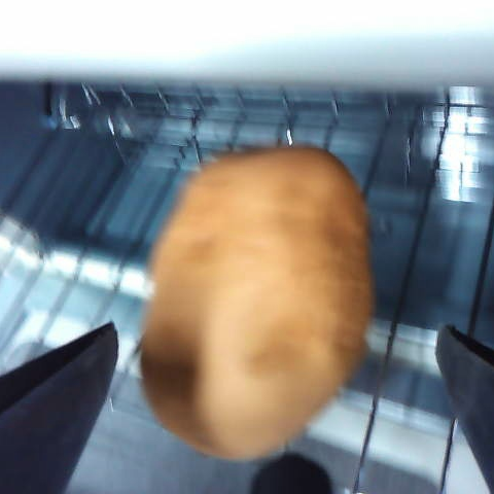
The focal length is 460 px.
**Question:** What would you say the width of the potato is?
**Answer:** 5.5 cm

**Question:** camera to the potato distance pls
**Answer:** 9.9 cm

